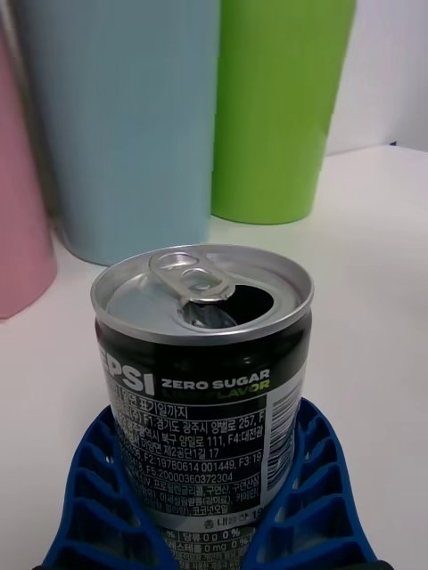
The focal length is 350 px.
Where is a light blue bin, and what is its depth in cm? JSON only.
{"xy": [127, 113], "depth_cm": 24.5}
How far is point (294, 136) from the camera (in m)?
0.353
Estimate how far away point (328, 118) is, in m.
0.368
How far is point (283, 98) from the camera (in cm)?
33.1
